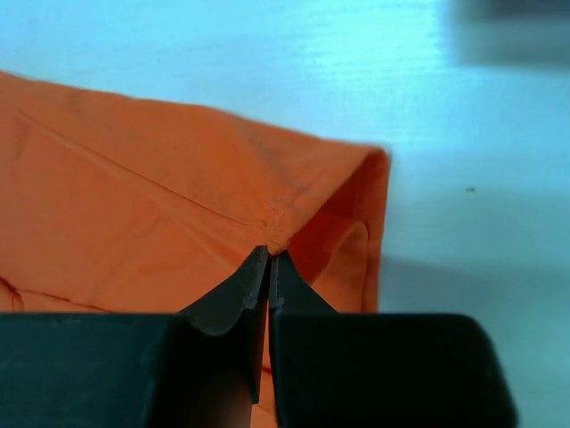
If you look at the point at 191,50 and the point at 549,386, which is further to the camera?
the point at 191,50

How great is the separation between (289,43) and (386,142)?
0.079 metres

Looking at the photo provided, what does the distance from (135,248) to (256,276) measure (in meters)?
0.213

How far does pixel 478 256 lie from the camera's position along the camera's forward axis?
17.7 centimetres

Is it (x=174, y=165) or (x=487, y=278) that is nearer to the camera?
(x=487, y=278)

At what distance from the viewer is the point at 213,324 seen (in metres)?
0.071

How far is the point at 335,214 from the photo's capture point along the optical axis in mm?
199

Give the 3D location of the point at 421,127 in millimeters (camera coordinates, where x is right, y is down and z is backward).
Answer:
(69, -47, -176)

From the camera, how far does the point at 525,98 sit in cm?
15.5

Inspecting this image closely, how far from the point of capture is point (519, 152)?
160mm

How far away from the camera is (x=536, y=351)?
173mm

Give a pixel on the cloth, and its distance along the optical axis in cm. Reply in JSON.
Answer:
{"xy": [134, 205], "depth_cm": 27.9}

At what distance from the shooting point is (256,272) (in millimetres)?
113

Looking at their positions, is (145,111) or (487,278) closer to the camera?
(487,278)

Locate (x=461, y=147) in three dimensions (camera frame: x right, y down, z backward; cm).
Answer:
(8.7, -3.5, -17.0)

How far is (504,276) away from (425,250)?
0.129ft

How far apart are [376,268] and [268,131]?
104mm

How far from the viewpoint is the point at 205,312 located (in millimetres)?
80
